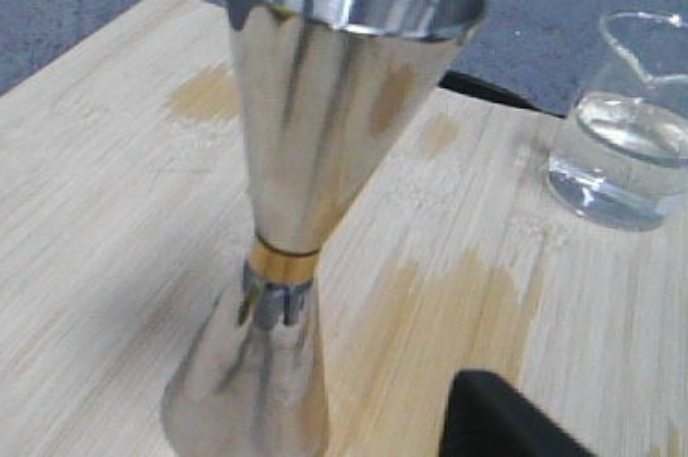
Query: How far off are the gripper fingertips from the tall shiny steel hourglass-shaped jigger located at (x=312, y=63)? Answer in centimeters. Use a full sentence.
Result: The tall shiny steel hourglass-shaped jigger located at (x=312, y=63) sits 6.2 centimeters from the gripper's fingertips.
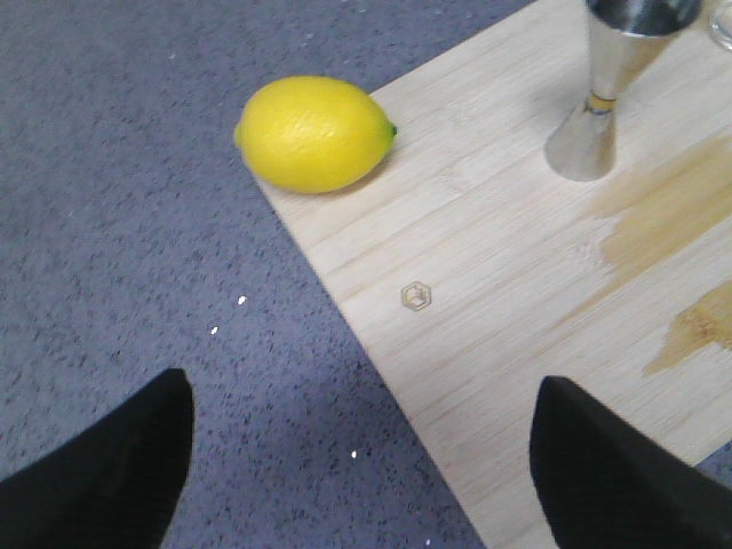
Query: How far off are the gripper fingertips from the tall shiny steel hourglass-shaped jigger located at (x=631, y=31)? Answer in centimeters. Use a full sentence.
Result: The tall shiny steel hourglass-shaped jigger located at (x=631, y=31) sits 20.6 centimeters from the gripper's fingertips.
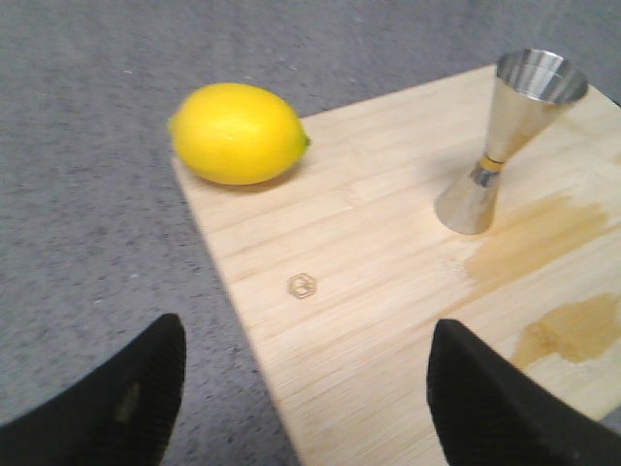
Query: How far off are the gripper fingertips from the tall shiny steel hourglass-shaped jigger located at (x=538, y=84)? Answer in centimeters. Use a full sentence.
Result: The tall shiny steel hourglass-shaped jigger located at (x=538, y=84) sits 21.6 centimeters from the gripper's fingertips.
